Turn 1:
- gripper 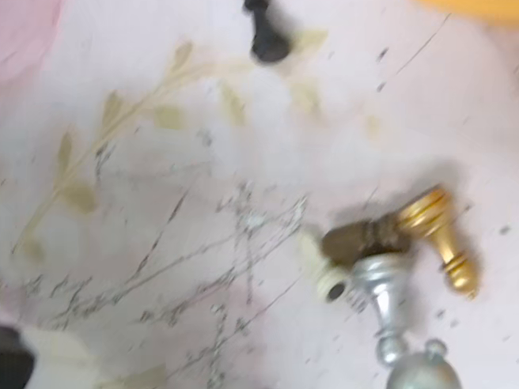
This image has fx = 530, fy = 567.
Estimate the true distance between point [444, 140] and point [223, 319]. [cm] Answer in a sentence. From point [444, 140] to point [223, 319] it is 13.9 cm.
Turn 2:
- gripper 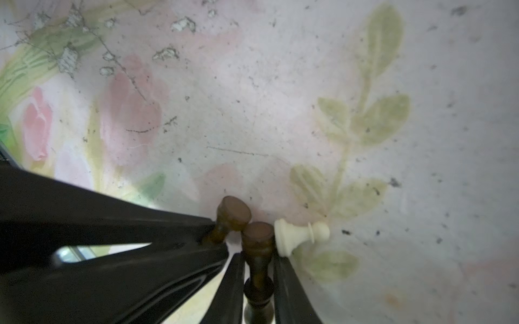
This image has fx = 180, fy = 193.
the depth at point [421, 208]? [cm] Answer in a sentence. The distance from the camera to point [421, 208] is 7.3 cm.
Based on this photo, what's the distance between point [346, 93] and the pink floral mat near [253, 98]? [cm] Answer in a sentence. Point [346, 93] and the pink floral mat near [253, 98] are 4.4 cm apart.
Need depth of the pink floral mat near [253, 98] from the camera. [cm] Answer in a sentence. The distance between the lens and the pink floral mat near [253, 98] is 9.4 cm.
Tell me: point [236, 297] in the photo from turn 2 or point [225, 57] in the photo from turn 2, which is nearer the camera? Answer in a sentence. Looking at point [236, 297] in the photo from turn 2 and point [225, 57] in the photo from turn 2, what sits nearer the lens is point [236, 297] in the photo from turn 2.
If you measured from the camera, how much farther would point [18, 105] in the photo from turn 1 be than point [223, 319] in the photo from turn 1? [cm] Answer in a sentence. The front-to-back separation from point [223, 319] in the photo from turn 1 back to point [18, 105] in the photo from turn 1 is 10.0 cm.
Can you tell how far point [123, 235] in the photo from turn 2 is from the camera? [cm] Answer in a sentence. Point [123, 235] in the photo from turn 2 has a depth from the camera of 6.5 cm.
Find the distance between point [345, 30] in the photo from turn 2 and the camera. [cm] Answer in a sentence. The estimated depth of point [345, 30] in the photo from turn 2 from the camera is 7.7 cm.
